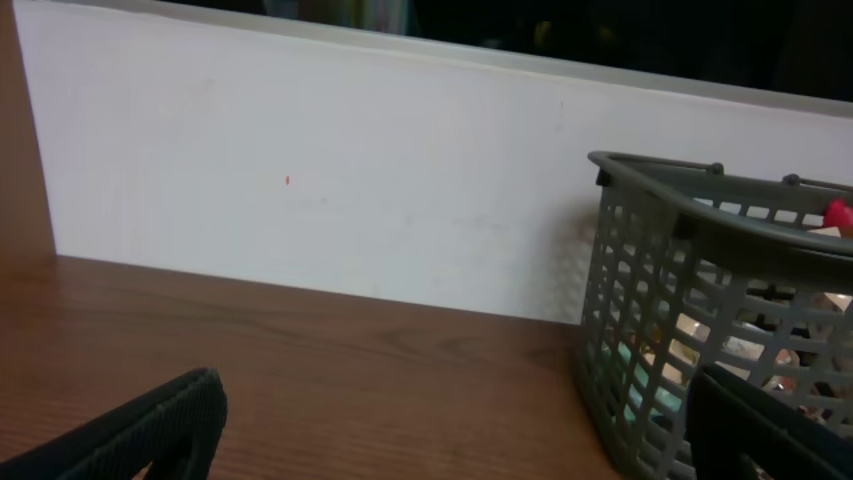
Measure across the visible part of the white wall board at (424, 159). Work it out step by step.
Real span ≈ 35.2 cm
Edges: (405, 300), (438, 59)
Apparent span = sqrt((438 - 405)^2 + (300 - 59)^2) = 243 px
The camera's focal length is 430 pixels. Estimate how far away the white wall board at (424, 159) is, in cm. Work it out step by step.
Distance = focal length * real span / apparent span = 430 * 35.2 / 243 = 62.3 cm
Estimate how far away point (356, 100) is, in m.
0.582
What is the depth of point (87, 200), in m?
0.646
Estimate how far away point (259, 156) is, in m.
0.612
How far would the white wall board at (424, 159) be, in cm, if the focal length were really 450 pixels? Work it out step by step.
Distance = focal length * real span / apparent span = 450 * 35.2 / 243 = 65.2 cm
